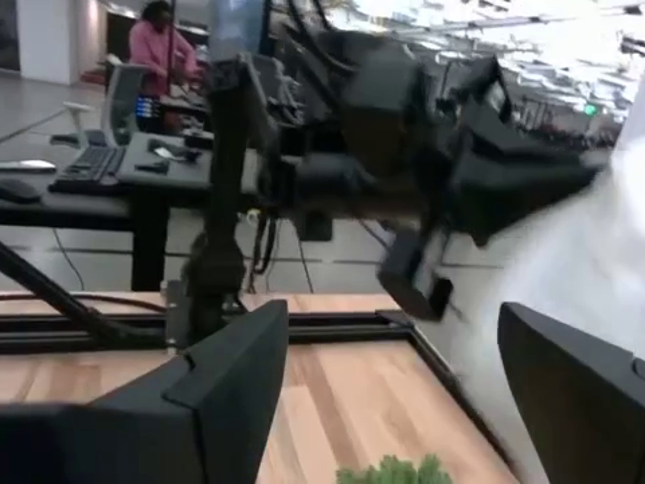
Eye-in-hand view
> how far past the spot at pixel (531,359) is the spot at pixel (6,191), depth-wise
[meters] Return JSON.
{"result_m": 0.91}
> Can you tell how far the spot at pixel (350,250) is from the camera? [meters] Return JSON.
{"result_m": 3.83}
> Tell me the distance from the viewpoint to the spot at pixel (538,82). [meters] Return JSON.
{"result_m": 5.33}
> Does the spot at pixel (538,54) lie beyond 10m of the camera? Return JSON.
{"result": false}
